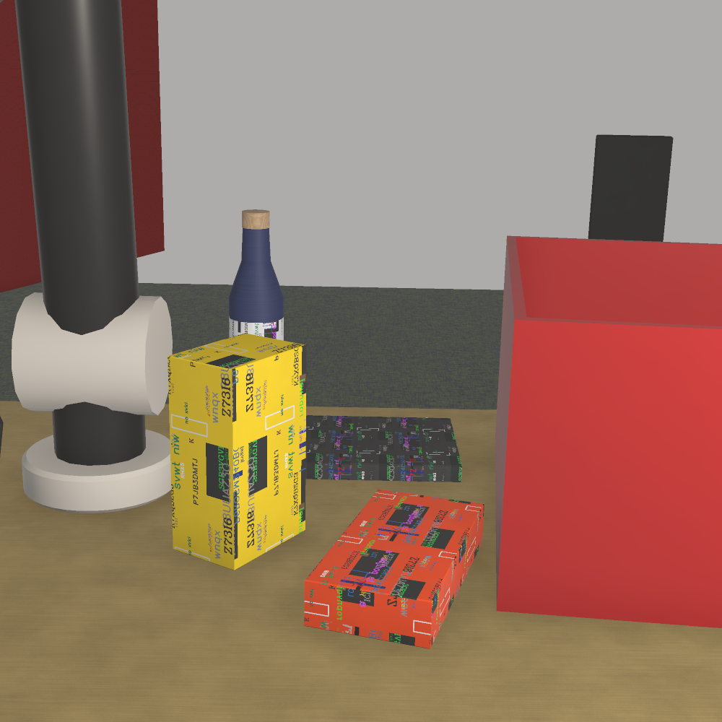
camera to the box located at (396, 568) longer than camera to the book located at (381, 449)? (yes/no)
No
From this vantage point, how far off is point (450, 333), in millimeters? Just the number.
4663
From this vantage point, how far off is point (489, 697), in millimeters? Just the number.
675
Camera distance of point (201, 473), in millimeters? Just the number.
833
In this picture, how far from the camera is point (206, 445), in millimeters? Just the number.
823
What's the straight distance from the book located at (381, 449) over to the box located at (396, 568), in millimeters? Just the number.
300
